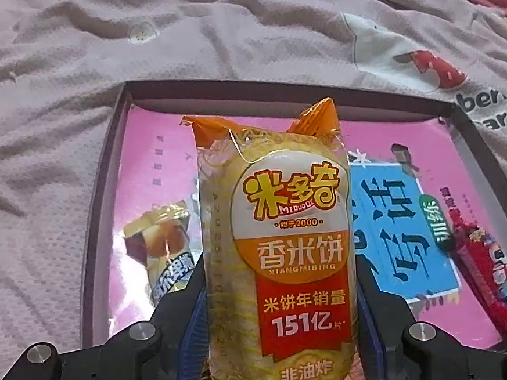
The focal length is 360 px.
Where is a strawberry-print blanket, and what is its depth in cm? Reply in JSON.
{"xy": [3, 75], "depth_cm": 23.4}
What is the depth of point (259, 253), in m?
0.088
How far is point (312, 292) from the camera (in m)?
0.090
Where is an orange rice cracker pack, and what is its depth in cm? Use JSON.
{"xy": [280, 283], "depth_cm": 8.8}
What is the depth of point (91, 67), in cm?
26.5
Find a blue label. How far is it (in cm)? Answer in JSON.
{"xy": [390, 232], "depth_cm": 24.0}
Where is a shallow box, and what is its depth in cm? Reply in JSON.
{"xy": [94, 238], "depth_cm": 16.7}
